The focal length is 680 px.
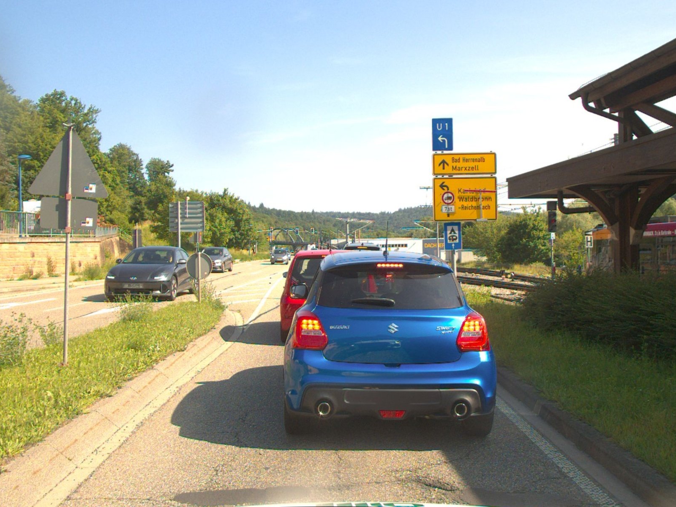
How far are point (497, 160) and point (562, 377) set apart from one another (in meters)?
12.8

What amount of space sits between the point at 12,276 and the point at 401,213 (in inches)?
658

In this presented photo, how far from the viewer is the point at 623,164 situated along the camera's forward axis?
10.1 metres

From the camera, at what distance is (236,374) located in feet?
27.2

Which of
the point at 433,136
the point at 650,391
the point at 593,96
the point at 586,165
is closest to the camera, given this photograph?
the point at 650,391

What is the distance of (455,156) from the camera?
19.3 m

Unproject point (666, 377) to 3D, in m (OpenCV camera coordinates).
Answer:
(3.43, 1.23, 7.15)

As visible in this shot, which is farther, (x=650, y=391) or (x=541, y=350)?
(x=541, y=350)

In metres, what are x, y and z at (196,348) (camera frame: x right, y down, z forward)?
(-2.00, 1.28, 9.67)

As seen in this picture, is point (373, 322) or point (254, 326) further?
point (254, 326)

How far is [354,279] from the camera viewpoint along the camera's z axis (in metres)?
6.40

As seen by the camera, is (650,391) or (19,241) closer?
(650,391)

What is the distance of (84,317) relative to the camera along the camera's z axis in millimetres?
14782

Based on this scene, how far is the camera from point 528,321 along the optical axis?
39.1 feet

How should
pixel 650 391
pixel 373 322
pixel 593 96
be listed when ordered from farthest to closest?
pixel 593 96, pixel 650 391, pixel 373 322

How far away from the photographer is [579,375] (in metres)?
6.95

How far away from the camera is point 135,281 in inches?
746

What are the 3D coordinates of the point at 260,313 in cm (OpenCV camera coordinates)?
(-181, 133, 1592)

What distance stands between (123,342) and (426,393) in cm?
538

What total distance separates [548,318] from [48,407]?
8039 mm

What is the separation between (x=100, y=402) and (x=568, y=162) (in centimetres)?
889

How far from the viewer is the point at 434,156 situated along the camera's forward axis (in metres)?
19.3

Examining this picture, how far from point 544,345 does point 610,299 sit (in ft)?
3.72
